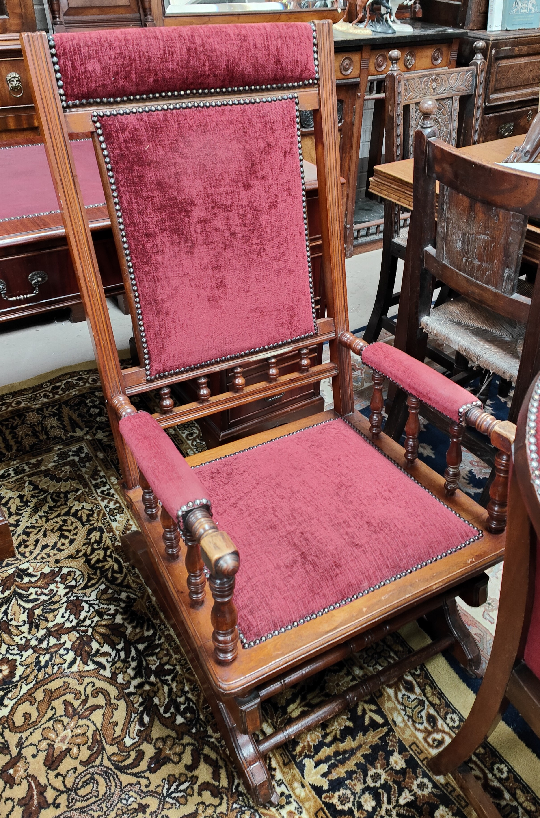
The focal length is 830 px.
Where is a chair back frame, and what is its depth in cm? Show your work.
Position in the image: (89, 266)
Endpoints: (43, 33), (341, 413)
Size in the image = sqrt((341 - 43)**2 + (413 - 33)**2) = 483 px
Real size ~ 83.7 cm
Depth = focal length * real size / size in the image = 830 * 83.7 / 483 = 143.8 cm
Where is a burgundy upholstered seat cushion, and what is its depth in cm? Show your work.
Position in the image: (322, 524)
Endpoints: (220, 527), (477, 529)
Size in the image = sqrt((477 - 220)**2 + (529 - 527)**2) = 257 px
Real size ~ 42.6 cm
Depth = focal length * real size / size in the image = 830 * 42.6 / 257 = 137.6 cm
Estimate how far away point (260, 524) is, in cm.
137.8
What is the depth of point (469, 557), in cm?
136.0
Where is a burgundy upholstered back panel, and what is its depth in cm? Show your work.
Position in the image: (212, 227)
Endpoints: (229, 357), (246, 26)
Size in the image = sqrt((246 - 229)**2 + (357 - 26)**2) = 331 px
Real size ~ 56.8 cm
Depth = focal length * real size / size in the image = 830 * 56.8 / 331 = 142.4 cm
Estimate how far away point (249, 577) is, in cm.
129.6
